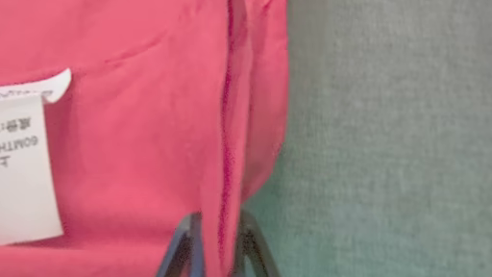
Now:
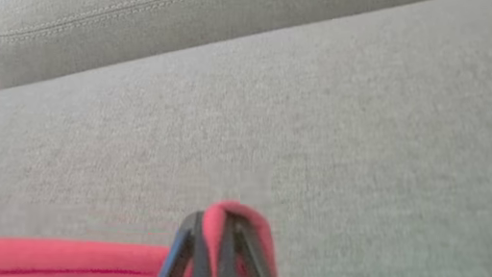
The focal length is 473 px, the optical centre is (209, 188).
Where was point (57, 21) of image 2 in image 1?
out of view
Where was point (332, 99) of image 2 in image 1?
out of view
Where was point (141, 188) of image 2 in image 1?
out of view
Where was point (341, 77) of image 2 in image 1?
out of view
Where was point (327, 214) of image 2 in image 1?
out of view
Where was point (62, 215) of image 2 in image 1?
out of view
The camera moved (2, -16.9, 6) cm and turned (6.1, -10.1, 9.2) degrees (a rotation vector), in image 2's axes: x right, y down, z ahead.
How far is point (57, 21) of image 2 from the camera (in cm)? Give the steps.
Match in image 1: out of view, so can't triangulate
Depth by eye ≈ 44.2 cm
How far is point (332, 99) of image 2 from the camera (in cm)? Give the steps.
Match in image 1: out of view, so can't triangulate
Depth by eye ≈ 22.8 cm
